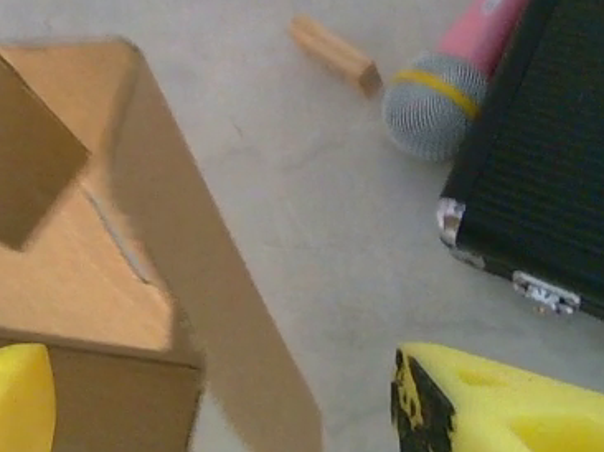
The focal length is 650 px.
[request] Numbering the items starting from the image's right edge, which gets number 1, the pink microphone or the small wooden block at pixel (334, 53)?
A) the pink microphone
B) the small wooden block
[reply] A
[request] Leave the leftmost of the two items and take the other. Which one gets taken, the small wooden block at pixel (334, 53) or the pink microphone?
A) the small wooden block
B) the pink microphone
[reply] B
